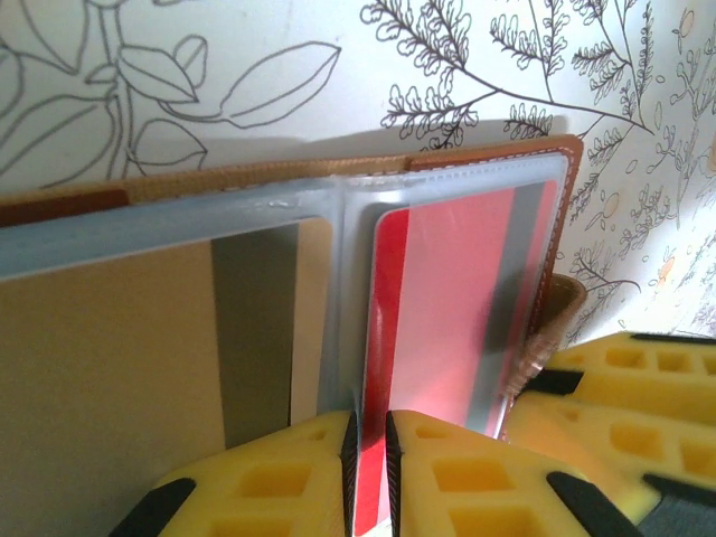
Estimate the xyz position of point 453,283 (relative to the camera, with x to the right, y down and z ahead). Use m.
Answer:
(0.019, 0.003, 0.090)

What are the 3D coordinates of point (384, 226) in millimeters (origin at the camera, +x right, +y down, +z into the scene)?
(4, -7, 72)

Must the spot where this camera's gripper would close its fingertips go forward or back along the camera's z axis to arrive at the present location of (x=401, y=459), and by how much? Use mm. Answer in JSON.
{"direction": "back", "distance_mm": 25}

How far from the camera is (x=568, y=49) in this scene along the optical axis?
99 millimetres

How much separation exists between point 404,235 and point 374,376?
3.0 centimetres

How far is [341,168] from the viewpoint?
70mm

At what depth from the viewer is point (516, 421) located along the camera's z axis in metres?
0.12

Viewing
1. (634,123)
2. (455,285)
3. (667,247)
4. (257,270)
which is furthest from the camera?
(667,247)

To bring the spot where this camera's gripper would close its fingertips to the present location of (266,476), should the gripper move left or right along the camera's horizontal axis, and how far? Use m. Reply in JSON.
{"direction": "left", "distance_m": 0.017}

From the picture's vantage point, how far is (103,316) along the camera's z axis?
0.05 m

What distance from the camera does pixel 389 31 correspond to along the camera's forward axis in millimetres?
69

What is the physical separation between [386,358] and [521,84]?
65mm

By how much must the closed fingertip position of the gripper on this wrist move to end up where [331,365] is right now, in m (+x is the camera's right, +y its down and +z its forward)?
(-0.007, -0.017, -0.014)

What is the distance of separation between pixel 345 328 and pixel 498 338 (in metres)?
0.05

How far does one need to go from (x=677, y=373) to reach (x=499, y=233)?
0.07 m

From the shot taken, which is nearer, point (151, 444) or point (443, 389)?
point (151, 444)

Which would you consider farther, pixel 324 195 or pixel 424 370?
pixel 424 370

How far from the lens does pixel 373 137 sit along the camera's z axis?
76 mm

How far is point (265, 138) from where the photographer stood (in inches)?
2.53

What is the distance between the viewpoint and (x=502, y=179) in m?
0.09

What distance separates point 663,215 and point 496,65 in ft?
0.44

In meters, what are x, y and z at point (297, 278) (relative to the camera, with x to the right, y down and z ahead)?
(-0.010, 0.001, 0.068)

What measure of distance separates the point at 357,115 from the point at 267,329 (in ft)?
0.12

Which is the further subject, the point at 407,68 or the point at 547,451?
the point at 547,451

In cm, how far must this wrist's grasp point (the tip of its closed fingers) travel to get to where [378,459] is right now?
1.2

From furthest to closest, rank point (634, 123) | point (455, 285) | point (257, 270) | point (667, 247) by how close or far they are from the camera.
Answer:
point (667, 247) → point (634, 123) → point (455, 285) → point (257, 270)

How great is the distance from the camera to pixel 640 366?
125 millimetres
